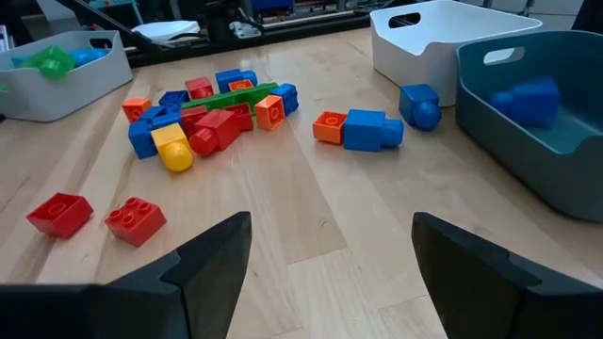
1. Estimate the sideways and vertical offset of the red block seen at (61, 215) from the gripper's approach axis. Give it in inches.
8.5 in to the left and 2.7 in down.
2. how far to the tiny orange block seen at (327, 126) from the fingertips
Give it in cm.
23.2 cm.
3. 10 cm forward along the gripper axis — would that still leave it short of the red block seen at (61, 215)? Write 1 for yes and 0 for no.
1
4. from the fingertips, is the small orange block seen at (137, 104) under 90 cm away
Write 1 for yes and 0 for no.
1
